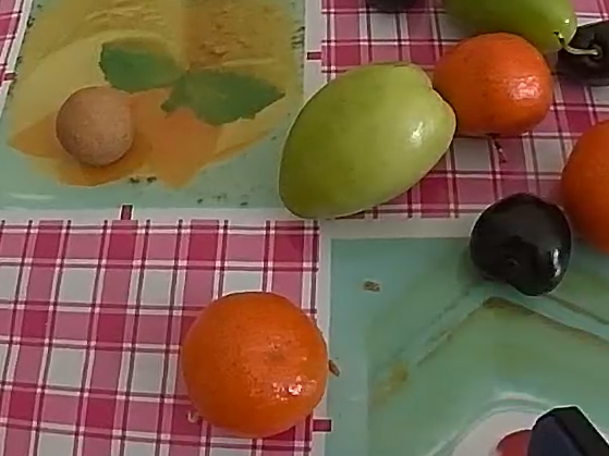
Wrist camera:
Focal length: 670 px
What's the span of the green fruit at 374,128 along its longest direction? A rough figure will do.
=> Around 5cm.
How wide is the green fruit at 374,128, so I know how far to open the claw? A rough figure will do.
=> Around 4cm.
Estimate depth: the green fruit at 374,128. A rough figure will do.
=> Around 17cm.
